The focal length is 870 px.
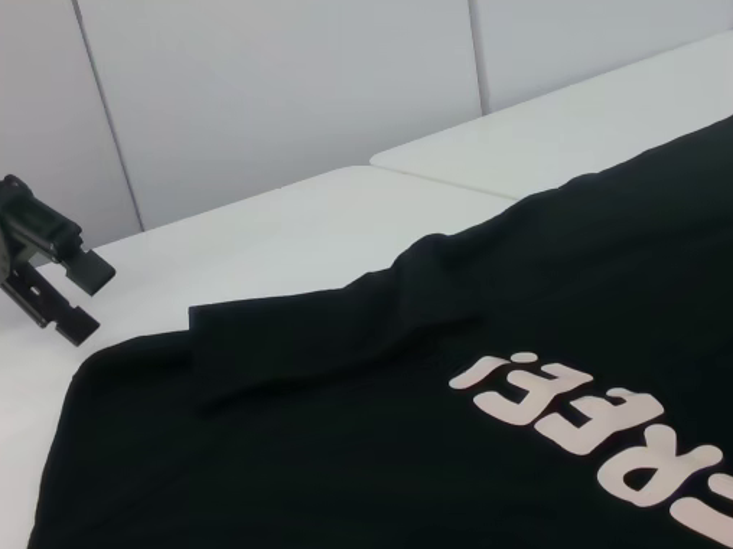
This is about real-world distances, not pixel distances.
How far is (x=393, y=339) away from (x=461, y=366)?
0.053m

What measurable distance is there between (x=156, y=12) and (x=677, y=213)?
527mm

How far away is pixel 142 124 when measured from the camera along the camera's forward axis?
2.870 feet

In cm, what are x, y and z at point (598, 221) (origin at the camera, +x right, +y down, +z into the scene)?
(16.2, -3.7, 60.8)

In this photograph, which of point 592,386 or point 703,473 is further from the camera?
point 592,386

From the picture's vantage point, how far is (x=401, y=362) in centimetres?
47.0

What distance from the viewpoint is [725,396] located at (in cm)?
38.5

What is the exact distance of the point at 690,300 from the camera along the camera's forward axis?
1.556ft

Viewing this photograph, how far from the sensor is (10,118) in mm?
834

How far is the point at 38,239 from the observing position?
1.764ft

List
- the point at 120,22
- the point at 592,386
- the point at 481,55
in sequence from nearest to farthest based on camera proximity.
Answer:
1. the point at 592,386
2. the point at 120,22
3. the point at 481,55

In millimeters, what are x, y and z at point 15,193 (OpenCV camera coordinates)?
(-215, -50, 544)

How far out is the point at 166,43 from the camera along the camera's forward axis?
0.857 m

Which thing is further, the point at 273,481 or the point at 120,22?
the point at 120,22

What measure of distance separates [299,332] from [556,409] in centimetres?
17.6

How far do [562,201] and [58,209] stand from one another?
505mm

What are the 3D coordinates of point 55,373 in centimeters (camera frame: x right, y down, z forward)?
(-19.1, 6.1, 54.7)

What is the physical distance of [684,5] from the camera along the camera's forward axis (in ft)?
3.540

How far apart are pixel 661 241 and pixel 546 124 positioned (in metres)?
0.362

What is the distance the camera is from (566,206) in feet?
2.124

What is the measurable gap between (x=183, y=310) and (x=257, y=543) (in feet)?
0.912

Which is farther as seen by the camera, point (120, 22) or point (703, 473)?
point (120, 22)

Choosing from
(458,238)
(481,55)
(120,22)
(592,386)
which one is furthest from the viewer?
(481,55)
